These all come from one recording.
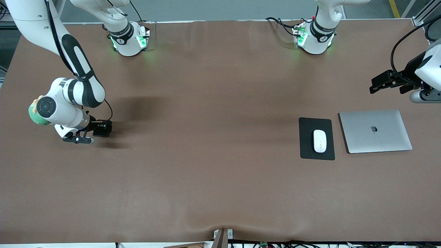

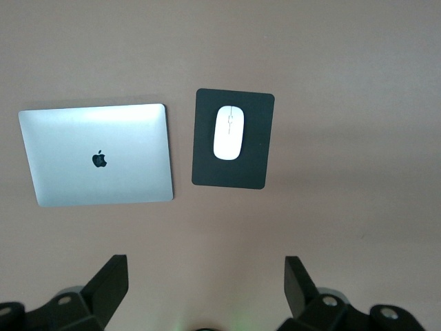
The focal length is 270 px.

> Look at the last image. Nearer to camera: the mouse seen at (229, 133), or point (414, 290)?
That's the mouse seen at (229, 133).
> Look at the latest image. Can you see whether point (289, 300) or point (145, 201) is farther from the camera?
Farther: point (145, 201)
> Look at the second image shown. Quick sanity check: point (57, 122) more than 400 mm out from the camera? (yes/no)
Yes
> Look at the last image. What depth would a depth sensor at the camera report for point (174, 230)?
626 mm from the camera.
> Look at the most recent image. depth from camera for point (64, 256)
That's 634 mm.
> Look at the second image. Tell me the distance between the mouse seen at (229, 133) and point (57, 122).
It comes to 362 mm.
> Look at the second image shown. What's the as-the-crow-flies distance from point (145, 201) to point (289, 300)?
About 508 mm apart.
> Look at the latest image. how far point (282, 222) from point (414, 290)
My estimate is 403 mm.
